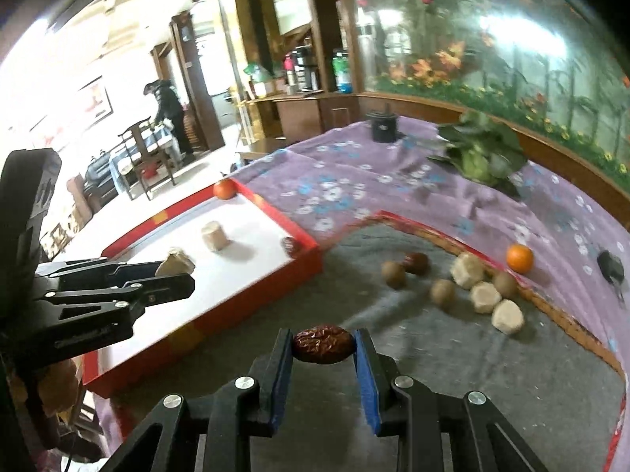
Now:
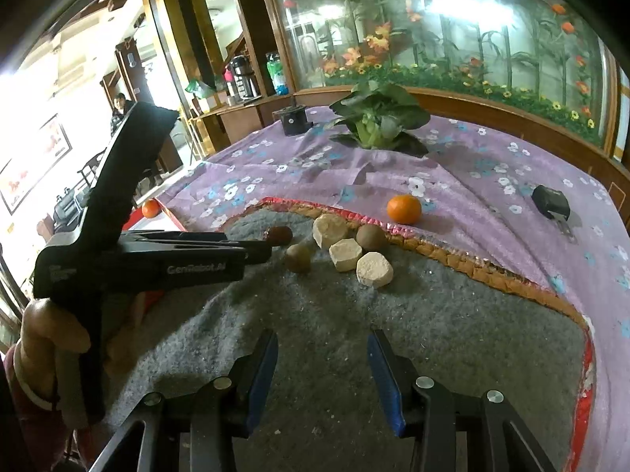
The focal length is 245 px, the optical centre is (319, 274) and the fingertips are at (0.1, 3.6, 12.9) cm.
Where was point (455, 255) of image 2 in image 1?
[557, 311]
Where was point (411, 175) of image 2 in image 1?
[515, 221]
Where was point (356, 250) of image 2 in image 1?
[496, 296]
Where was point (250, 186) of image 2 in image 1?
[358, 192]
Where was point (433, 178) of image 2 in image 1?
[534, 229]
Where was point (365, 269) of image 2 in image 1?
[505, 316]
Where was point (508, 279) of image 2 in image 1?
[587, 337]
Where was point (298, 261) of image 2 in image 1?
[444, 297]
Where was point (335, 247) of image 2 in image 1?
[478, 289]
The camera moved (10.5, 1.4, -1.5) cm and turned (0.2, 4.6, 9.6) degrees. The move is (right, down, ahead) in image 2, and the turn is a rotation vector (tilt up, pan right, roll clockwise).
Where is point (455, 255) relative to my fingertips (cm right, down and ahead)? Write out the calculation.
Match in image 1: (557, 311)
Lens distortion: too large to triangulate
Estimated depth ≈ 17.9 cm
Right of the camera ≈ 11.3 cm
Down from the camera ≈ -1.5 cm
Offset = (right, down, depth) − fingertips = (11.3, -1.5, 17.9) − (0.1, 3.6, 12.9) = (11.2, -5.1, 5.0) cm
Between the fingers? no
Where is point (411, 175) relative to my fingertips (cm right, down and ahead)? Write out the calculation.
Match in image 1: (515, 221)
Lens distortion: too large to triangulate
Estimated depth ≈ 26.6 cm
Right of the camera ≈ 11.3 cm
Down from the camera ≈ -12.1 cm
Offset = (right, down, depth) − fingertips = (11.3, -12.1, 26.6) − (0.1, 3.6, 12.9) = (11.2, -15.7, 13.7) cm
Between the fingers? no
